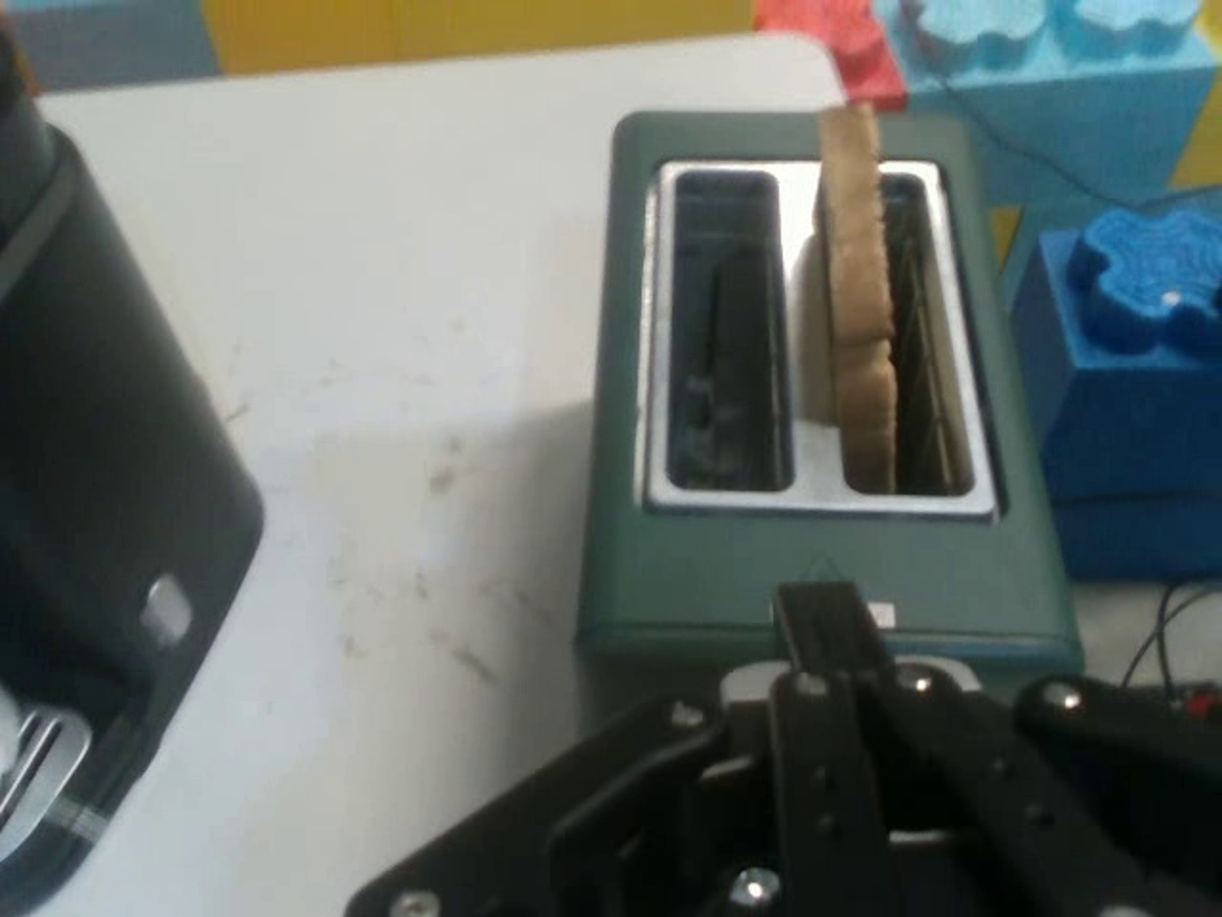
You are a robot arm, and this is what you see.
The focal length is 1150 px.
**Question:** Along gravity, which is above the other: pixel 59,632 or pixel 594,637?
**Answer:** Pixel 594,637

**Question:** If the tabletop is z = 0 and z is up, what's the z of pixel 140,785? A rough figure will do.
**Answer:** 0 mm

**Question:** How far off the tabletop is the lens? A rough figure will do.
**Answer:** 407 mm

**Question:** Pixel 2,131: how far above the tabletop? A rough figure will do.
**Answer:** 208 mm

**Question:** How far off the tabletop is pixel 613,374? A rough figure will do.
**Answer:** 155 mm

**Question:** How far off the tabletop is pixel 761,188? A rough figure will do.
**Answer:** 150 mm

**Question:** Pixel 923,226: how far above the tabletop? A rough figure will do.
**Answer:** 153 mm

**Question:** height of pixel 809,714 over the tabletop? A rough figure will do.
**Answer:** 286 mm

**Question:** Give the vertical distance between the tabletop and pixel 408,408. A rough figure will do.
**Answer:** 0 mm

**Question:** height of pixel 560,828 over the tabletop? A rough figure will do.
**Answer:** 293 mm

